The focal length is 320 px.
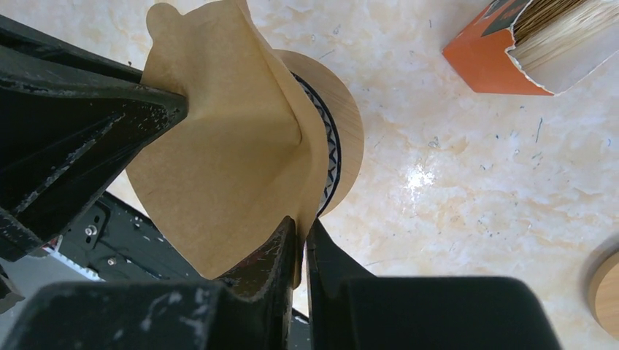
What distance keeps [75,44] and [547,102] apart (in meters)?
0.521

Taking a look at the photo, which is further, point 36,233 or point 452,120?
point 452,120

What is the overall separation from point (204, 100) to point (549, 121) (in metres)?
0.333

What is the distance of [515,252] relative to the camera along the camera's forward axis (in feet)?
1.142

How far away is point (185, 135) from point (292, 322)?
0.330 m

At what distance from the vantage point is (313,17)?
32.2 centimetres

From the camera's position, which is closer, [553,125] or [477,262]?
[553,125]

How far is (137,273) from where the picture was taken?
42.4cm

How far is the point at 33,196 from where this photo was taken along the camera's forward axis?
0.097m

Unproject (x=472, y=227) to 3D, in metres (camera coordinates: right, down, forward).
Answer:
(0.181, 0.056, 0.349)

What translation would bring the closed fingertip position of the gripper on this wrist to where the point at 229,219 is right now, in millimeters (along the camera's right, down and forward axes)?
(-40, 3, 25)

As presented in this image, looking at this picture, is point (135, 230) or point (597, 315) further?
point (135, 230)

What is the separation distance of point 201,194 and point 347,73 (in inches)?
8.69

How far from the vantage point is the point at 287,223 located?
0.421ft

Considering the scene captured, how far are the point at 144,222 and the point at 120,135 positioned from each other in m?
0.333

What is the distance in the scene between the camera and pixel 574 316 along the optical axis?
355mm

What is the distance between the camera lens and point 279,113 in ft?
0.515

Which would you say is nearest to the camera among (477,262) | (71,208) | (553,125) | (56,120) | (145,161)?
(56,120)

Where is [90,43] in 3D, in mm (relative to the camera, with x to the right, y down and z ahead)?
(-256, -156, 364)

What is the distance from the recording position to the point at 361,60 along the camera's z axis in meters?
0.325

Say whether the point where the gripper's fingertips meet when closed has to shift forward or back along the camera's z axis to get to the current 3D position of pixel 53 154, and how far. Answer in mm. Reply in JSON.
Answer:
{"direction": "back", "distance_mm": 47}

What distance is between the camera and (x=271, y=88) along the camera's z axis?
14.8 centimetres

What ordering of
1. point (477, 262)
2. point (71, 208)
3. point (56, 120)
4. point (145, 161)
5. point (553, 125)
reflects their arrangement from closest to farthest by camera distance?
point (56, 120)
point (71, 208)
point (145, 161)
point (553, 125)
point (477, 262)

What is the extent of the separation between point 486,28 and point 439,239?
0.224 m

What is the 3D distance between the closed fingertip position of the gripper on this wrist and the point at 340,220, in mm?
227

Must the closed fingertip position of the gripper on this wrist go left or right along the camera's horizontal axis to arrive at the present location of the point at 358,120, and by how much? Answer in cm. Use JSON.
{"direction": "right", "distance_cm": 3.5}

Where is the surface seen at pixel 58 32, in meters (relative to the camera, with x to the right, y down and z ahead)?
(-0.296, -0.170, 0.367)
